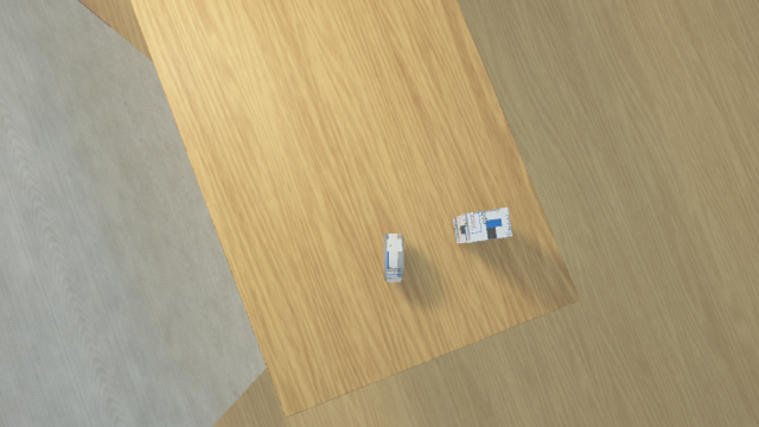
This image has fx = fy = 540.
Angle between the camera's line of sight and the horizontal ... 86 degrees
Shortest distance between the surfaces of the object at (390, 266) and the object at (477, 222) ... 9.8 cm
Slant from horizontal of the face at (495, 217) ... 0 degrees
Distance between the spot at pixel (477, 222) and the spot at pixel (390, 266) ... 16.8 cm
